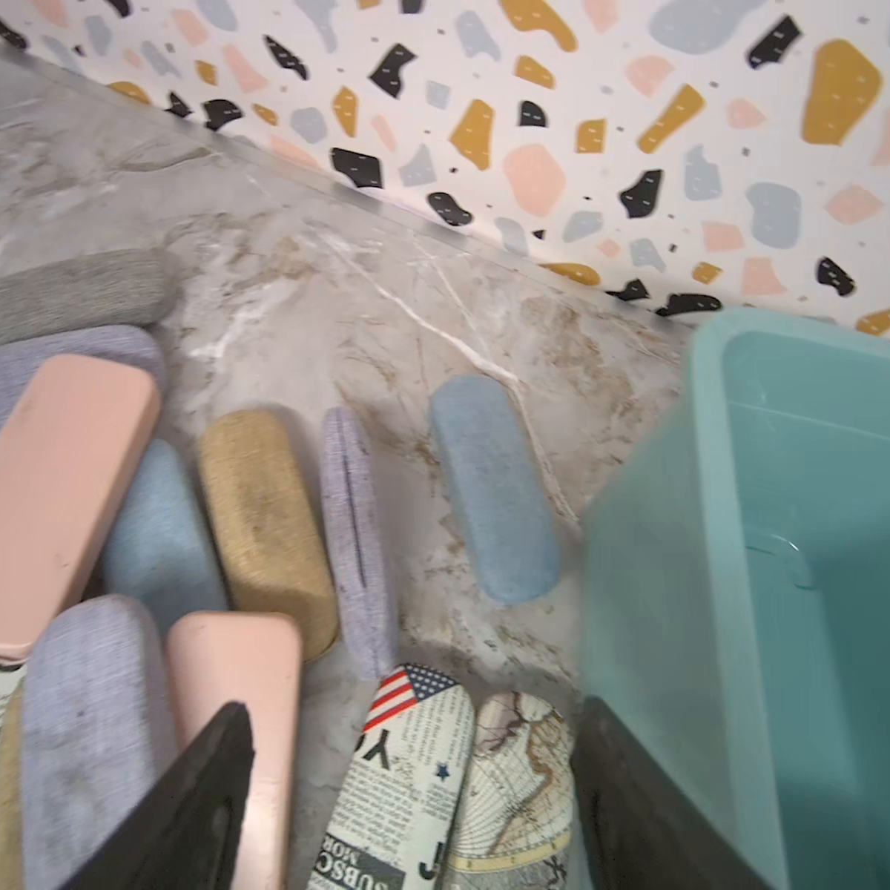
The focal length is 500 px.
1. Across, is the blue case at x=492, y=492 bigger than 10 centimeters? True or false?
false
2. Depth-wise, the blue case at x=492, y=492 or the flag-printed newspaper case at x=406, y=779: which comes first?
The flag-printed newspaper case is the nearer one.
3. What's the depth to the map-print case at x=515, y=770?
About 27 centimeters from the camera.
